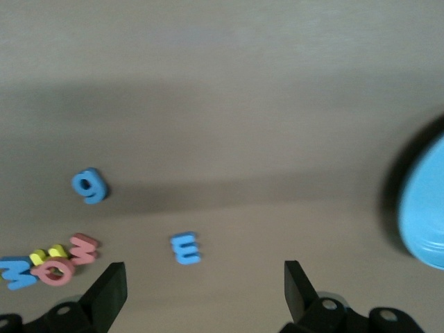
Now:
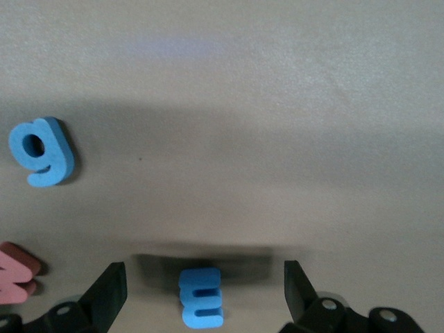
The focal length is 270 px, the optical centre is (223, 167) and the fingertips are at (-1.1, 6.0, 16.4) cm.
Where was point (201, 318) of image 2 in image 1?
[187, 258]
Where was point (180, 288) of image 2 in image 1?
[172, 244]
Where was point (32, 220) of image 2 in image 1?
[89, 220]
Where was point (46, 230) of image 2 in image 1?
[97, 224]
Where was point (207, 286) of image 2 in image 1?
[187, 241]
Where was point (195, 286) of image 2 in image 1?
[180, 242]
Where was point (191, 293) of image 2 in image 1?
[178, 246]
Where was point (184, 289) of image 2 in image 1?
[175, 244]
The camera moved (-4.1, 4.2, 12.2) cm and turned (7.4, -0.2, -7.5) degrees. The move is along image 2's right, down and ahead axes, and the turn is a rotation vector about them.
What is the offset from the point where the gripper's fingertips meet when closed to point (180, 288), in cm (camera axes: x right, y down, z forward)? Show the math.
In image 1: (172, 244)
Lens distortion: small
Without the rotation = (172, 244) rotated by (-7.4, 0.2, 7.5) degrees = (158, 275)
Parallax in x = 158 - 180 = -22 px
Pixels from centre = 158 - 223 = -65 px
Depth = (focal length · move right - pixels from centre · move ahead) / parallax = (270 · (-4.1) - (-65) · 12.2) / (-22) = (-1107 - (-793)) / (-22) = -314 / (-22) = 14.3 cm
Right of the camera = (x - centre x) · depth / focal length = (180 - 223) · 14.3 / 270 = -2.3 cm
Down from the camera = (y - centre y) · depth / focal length = (288 - 167) · 14.3 / 270 = 6.4 cm
From the fingertips = (right, down, depth) - fingertips = (-2.3, 6.4, 14.3) - (-1.1, 6.0, 16.4) = (-1.2, 0.4, -2.1) cm
Between the fingers? yes
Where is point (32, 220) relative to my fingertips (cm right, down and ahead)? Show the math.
In image 1: (89, 220)
Lens distortion: small
Without the rotation = (89, 220) rotated by (-7.4, 0.2, 7.5) degrees = (78, 238)
Parallax in x = 78 - 32 = 46 px
Pixels from centre = 78 - 223 = -145 px
Depth = (focal length · move right - pixels from centre · move ahead) / parallax = (270 · (-4.1) - (-145) · 12.2) / 46 = (-1107 - (-1769)) / 46 = 662 / 46 = 14.4 cm
Right of the camera ≈ -10.4 cm
Down from the camera ≈ 2.9 cm
From the fingertips = (right, down, depth) - fingertips = (-10.4, 2.9, 14.4) - (-1.1, 6.0, 16.4) = (-9.3, -3.1, -2.0) cm
Between the fingers? no
